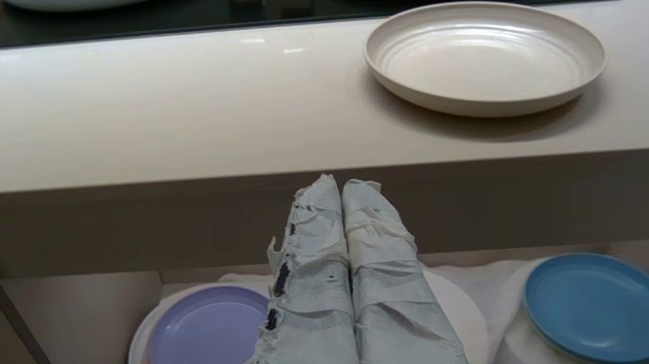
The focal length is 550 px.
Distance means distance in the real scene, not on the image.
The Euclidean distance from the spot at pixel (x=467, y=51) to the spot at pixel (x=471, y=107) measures 14.2 centimeters.
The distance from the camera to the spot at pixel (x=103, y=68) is 56.8 centimeters.
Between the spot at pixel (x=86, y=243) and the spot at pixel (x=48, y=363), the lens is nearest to the spot at pixel (x=86, y=243).
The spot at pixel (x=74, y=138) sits 46.1 centimeters from the camera.
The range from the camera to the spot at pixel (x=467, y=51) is 55.2 centimeters.
